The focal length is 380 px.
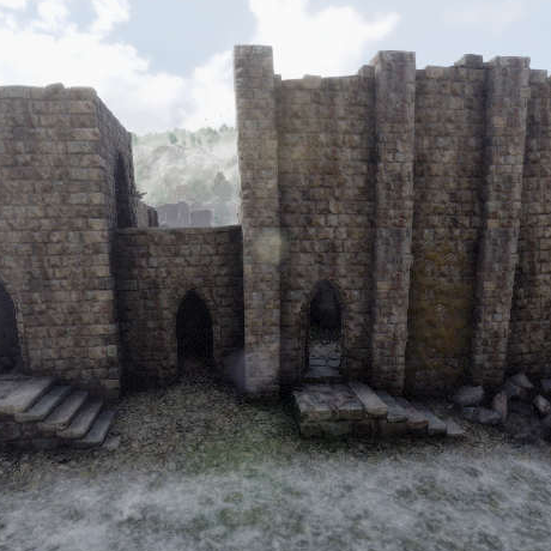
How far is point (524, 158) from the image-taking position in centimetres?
1534

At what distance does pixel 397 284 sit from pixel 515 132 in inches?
274

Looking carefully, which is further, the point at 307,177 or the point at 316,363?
the point at 316,363

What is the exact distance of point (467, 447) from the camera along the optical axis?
13.1 metres

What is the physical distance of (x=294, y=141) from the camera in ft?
46.6

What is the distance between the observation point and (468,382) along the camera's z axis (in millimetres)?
15920

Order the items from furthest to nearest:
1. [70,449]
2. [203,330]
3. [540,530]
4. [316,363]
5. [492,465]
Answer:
[203,330] → [316,363] → [492,465] → [70,449] → [540,530]

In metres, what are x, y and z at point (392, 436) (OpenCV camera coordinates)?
(4.08, 5.68, 13.25)

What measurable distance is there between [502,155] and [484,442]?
10.5 m

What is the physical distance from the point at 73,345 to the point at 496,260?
16.2 metres

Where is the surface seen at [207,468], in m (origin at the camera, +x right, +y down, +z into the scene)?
(-2.07, 5.92, 11.27)

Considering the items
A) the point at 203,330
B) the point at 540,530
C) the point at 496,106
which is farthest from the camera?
the point at 203,330

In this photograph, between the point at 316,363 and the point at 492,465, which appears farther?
the point at 316,363

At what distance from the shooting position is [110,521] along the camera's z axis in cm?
928

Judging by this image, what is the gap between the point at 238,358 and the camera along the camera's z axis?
15.6 meters

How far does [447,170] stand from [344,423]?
10102 mm

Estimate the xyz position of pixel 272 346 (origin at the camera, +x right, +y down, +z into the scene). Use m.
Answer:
(-0.13, 2.74, 14.41)

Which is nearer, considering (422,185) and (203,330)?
(422,185)

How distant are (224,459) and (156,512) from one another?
260 centimetres

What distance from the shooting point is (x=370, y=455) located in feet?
40.5

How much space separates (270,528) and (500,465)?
317 inches

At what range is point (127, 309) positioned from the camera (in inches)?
579

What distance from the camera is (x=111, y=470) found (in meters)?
10.9
